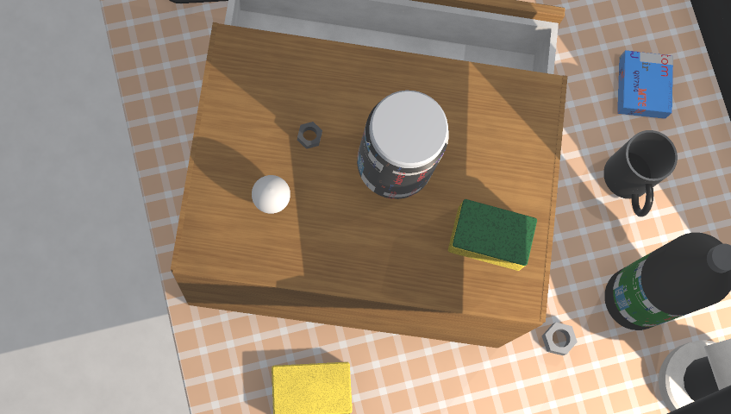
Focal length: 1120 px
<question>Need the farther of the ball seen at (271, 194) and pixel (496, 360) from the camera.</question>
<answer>Pixel (496, 360), by depth.</answer>
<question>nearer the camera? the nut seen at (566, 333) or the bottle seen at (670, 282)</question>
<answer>Closer: the bottle</answer>
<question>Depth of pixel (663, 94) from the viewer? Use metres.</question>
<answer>I'd say 1.58 meters.</answer>
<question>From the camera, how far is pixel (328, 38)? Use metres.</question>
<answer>Close to 1.45 meters.</answer>
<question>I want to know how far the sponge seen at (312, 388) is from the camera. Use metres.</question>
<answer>Roughly 1.45 meters.</answer>
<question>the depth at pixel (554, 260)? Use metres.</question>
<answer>1.54 meters from the camera.</answer>
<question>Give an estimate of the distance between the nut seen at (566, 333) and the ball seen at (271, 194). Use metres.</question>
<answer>0.50 meters or so.</answer>
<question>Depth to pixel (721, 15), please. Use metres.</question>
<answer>Roughly 1.57 meters.</answer>
